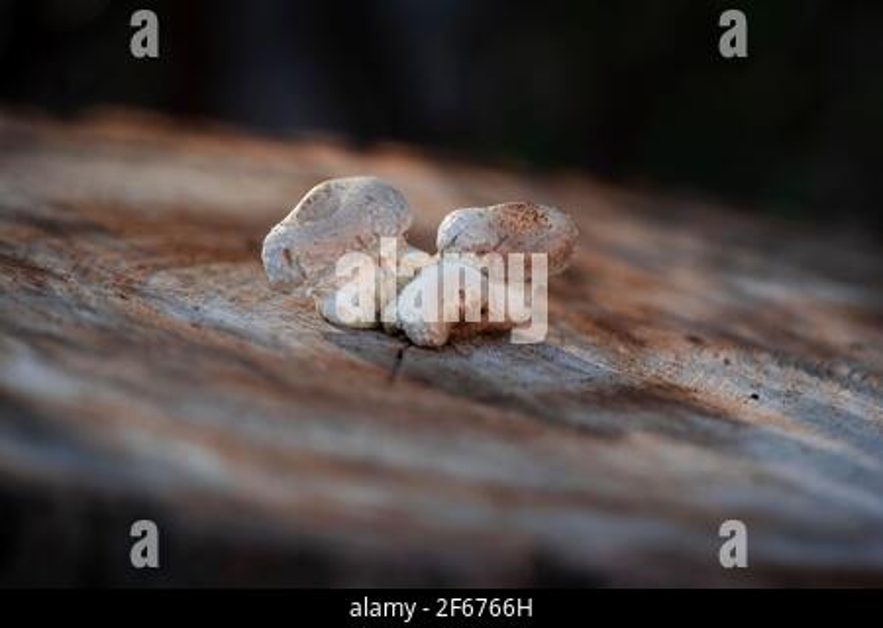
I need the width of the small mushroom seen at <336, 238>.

3.2 centimeters

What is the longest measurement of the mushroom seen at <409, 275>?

6.3 centimeters

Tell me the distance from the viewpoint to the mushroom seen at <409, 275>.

35.3 centimeters

